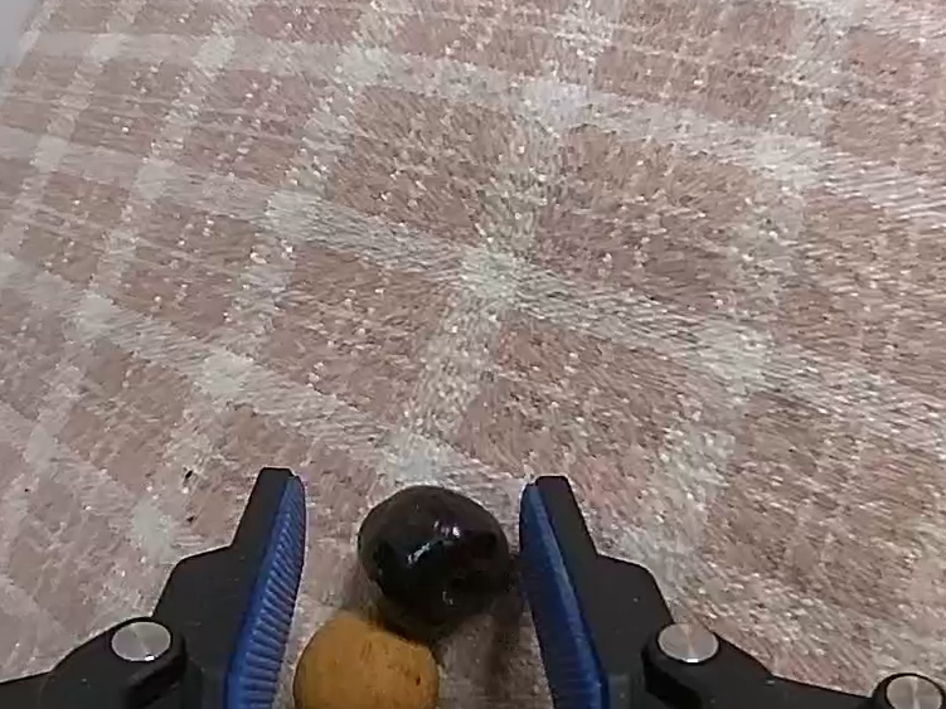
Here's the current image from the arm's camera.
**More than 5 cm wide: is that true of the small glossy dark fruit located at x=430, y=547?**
No.

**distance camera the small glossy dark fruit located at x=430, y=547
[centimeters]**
12.2 cm.

